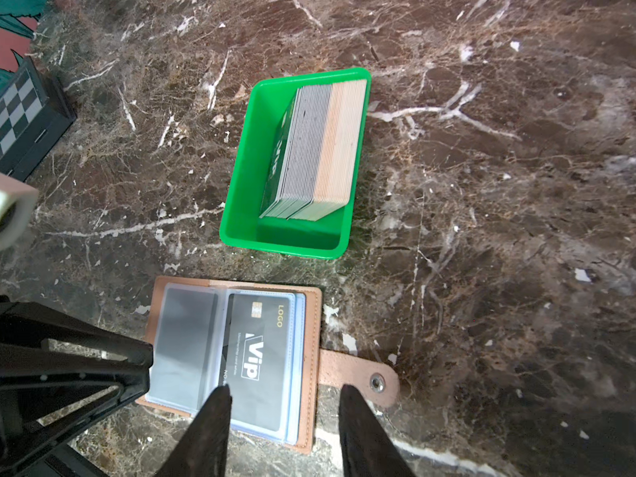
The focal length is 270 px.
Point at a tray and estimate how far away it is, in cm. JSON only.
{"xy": [237, 186], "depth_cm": 20.8}
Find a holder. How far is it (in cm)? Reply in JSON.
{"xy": [310, 330], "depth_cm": 19.3}
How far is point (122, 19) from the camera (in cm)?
40.1
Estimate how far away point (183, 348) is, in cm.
22.6
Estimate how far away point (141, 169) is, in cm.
31.0
